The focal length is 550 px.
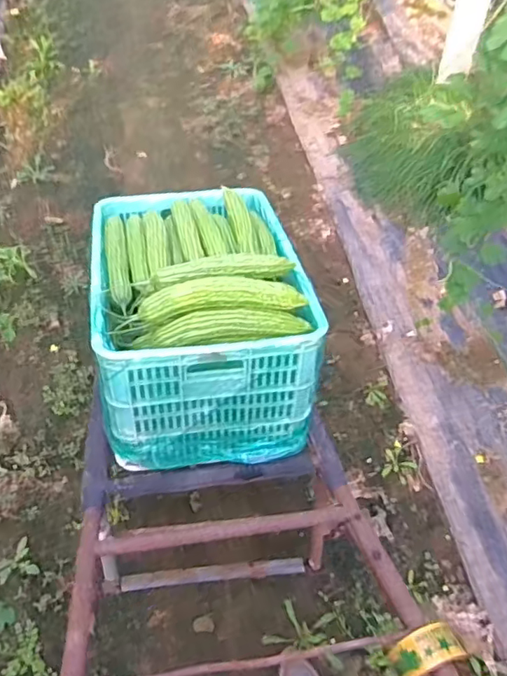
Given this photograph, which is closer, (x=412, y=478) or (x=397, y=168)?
(x=412, y=478)

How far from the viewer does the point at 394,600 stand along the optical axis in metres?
0.873

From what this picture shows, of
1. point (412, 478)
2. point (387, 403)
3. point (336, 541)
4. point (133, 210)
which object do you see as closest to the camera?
point (133, 210)

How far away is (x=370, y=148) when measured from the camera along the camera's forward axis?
8.561 feet

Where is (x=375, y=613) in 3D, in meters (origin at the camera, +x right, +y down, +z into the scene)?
(0.309, 0.700, 1.382)

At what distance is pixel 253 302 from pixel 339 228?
1.561 m

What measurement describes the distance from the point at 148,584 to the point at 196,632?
199 mm

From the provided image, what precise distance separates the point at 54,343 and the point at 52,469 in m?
0.480

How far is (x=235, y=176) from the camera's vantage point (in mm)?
2622

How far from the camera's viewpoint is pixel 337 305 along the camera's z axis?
83.89 inches

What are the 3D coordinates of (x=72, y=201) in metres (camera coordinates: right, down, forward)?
(-0.795, -0.595, 2.397)

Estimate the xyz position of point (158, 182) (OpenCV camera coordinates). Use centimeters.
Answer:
(-41.1, -66.4, 238.0)

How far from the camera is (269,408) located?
3.499 ft

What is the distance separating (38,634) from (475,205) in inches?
64.47

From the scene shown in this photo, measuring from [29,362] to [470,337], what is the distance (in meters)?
1.563

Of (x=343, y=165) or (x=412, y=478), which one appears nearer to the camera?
(x=412, y=478)

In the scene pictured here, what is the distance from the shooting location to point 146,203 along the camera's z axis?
4.525ft

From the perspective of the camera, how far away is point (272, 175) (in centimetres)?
257.7

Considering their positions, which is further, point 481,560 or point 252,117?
point 252,117

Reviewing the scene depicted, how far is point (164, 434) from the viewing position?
1063 mm

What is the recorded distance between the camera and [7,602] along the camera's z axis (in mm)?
1388

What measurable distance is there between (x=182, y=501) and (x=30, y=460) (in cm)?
49.9

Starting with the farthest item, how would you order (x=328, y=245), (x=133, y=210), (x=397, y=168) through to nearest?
1. (x=397, y=168)
2. (x=328, y=245)
3. (x=133, y=210)
